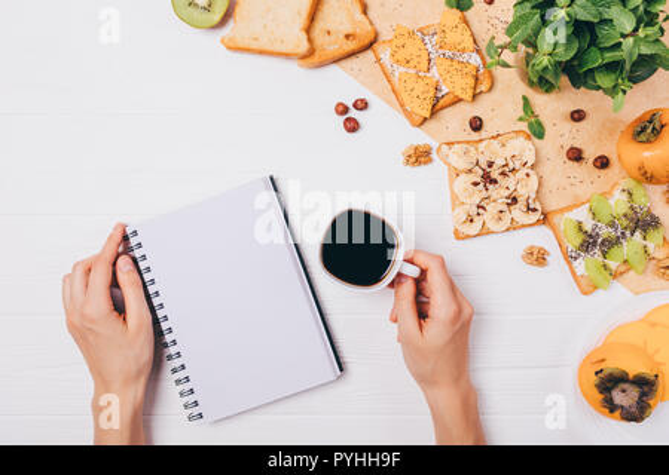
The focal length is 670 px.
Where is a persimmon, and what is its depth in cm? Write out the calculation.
Pixel: (622, 382)
Edge pixels: (582, 362), (660, 400)
Size in pixels = sqrt((660 - 582)**2 + (400 - 362)**2) = 87 px
True size ~ 8.4 cm
Depth = focal length * true size / size in pixels = 670 * 8.4 / 87 = 64.7 cm
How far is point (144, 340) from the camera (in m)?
0.683
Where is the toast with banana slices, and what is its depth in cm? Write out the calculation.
Pixel: (492, 184)
Edge pixels: (491, 137), (494, 232)
Size in pixels = sqrt((494 - 491)**2 + (232 - 137)**2) = 95 px
True size ~ 9.8 cm
Depth = focal length * true size / size in pixels = 670 * 9.8 / 95 = 69.1 cm
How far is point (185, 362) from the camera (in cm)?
69.6
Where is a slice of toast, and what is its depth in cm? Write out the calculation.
Pixel: (442, 97)
Edge pixels: (381, 69), (491, 80)
Size in pixels = sqrt((491 - 381)**2 + (80 - 69)**2) = 111 px
True size ~ 11.5 cm
Depth = focal length * true size / size in pixels = 670 * 11.5 / 111 = 69.4 cm
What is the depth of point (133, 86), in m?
0.712
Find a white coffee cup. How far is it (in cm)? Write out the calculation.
Pixel: (394, 260)
Edge pixels: (320, 256), (419, 269)
Size in pixels = sqrt((419 - 320)**2 + (269 - 256)**2) = 100 px
True size ~ 9.1 cm
Depth = focal length * true size / size in pixels = 670 * 9.1 / 100 = 61.0 cm
